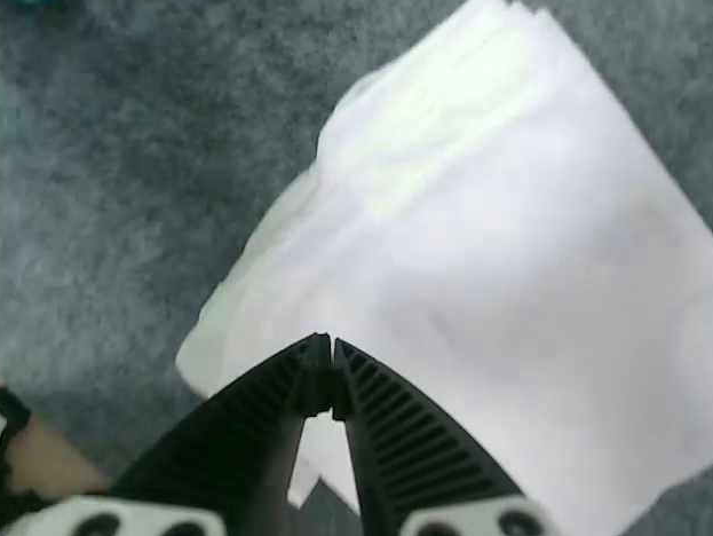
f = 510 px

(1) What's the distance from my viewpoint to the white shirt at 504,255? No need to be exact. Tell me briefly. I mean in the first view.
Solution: Around 173 millimeters.
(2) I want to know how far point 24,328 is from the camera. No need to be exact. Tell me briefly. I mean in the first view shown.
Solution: Close to 181 millimeters.
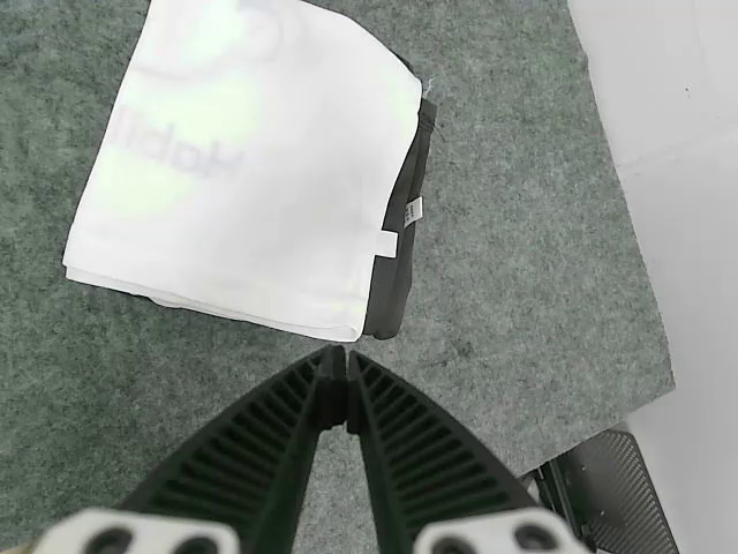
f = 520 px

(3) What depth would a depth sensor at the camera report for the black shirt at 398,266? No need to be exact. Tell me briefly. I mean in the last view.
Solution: Estimated at 286 millimeters.
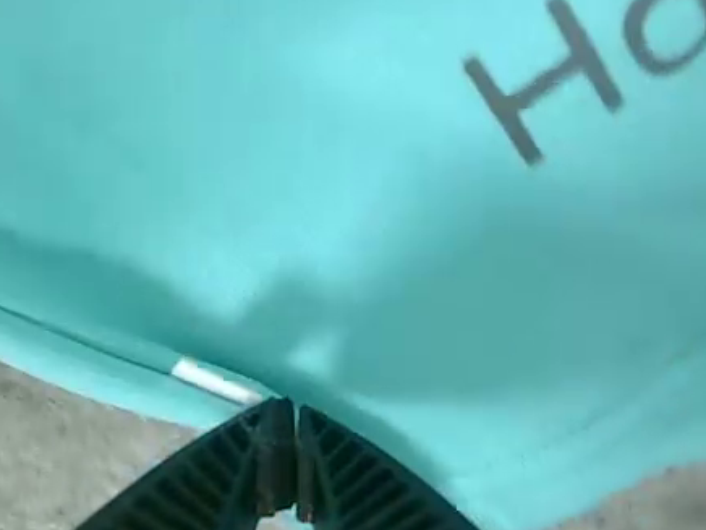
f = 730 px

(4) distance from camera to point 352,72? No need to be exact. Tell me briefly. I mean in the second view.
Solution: Estimated at 278 millimeters.
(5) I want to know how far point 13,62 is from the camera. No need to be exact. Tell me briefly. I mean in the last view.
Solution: It's roughly 125 millimeters from the lens.
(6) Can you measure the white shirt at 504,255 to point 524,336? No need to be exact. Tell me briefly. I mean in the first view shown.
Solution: approx 30 millimeters
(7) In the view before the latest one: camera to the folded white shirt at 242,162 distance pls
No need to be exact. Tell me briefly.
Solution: It's about 261 millimeters away.
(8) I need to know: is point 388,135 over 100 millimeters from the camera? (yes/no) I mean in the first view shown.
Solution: Yes
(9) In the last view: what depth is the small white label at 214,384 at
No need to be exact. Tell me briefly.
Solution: Depth: 144 millimeters.
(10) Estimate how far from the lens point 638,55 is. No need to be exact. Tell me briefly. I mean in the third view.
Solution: I'd say 122 millimeters.
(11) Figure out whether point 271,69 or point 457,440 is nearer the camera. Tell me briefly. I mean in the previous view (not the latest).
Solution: Point 457,440.
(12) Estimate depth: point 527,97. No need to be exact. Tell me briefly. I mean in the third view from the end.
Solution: Depth: 159 millimeters.
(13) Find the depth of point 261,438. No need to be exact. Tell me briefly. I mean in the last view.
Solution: The camera is 117 millimeters from point 261,438.
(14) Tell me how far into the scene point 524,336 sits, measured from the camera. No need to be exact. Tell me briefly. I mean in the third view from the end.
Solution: 180 millimeters, roughly.
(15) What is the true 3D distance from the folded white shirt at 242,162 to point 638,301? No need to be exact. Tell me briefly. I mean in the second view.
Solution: 352 millimeters or so.
